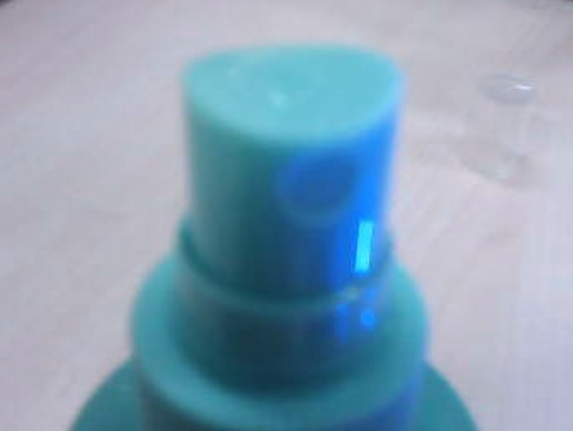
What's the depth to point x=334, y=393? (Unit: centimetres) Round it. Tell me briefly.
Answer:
From the lens, point x=334, y=393 is about 7 cm away.
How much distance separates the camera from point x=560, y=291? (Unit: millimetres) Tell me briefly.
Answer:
The camera sees point x=560, y=291 at a depth of 197 mm.
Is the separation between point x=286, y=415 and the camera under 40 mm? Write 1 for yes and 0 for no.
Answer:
0
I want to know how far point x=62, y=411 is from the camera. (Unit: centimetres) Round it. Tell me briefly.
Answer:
From where the picture was taken, point x=62, y=411 is about 16 cm away.
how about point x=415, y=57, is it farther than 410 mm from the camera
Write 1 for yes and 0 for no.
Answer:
0
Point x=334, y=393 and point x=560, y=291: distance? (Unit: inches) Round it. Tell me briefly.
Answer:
Between point x=334, y=393 and point x=560, y=291, the distance is 6 in.
